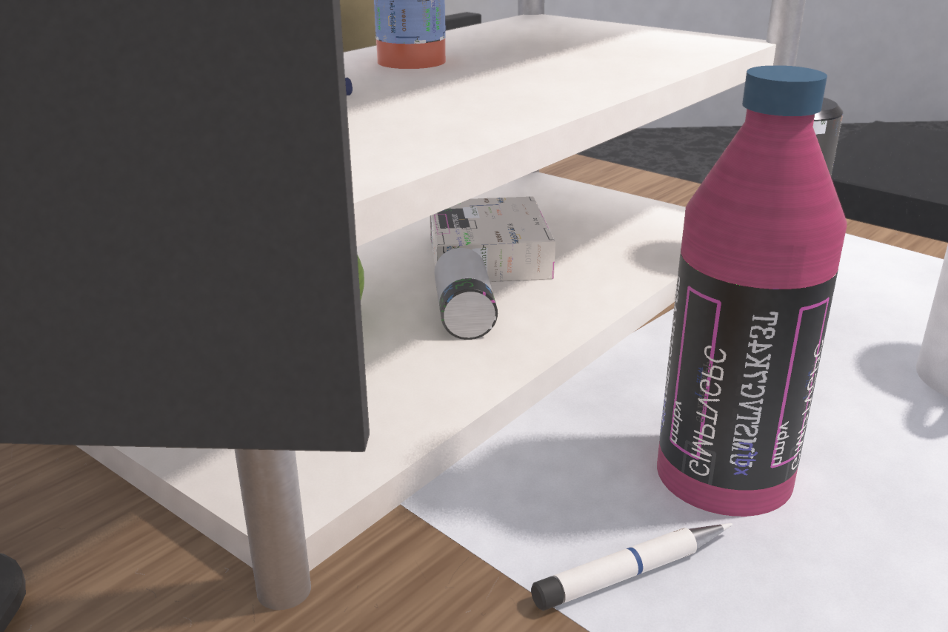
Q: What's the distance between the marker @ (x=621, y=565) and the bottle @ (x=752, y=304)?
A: 11.9 cm.
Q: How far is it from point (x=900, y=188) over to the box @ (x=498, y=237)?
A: 172.6 cm.
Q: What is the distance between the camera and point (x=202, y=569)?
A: 37.7 cm.
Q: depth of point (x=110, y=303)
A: 21.7 cm.
